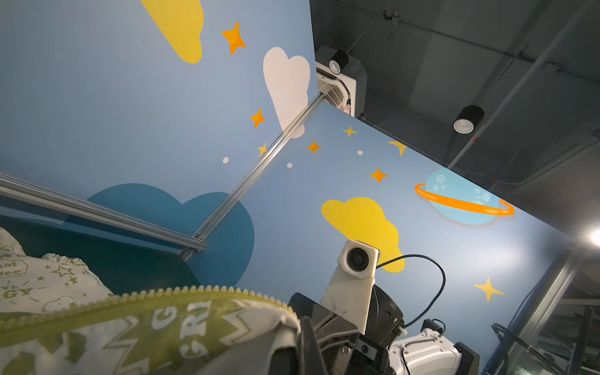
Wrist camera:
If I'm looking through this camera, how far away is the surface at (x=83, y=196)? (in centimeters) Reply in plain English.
In camera coordinates, the surface at (x=83, y=196) has a depth of 51.1 centimeters.
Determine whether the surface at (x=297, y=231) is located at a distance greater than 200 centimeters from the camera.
no
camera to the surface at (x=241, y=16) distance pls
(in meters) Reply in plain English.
The estimated depth of the surface at (x=241, y=16) from the camera is 0.540 meters.
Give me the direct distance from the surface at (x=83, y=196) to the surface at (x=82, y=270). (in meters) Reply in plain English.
The segment joining the surface at (x=83, y=196) and the surface at (x=82, y=270) has a length of 0.229 meters.
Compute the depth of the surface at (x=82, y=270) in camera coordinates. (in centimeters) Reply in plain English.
From the lens, the surface at (x=82, y=270) is about 37.7 centimeters away.
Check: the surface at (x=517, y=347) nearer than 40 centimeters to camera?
no
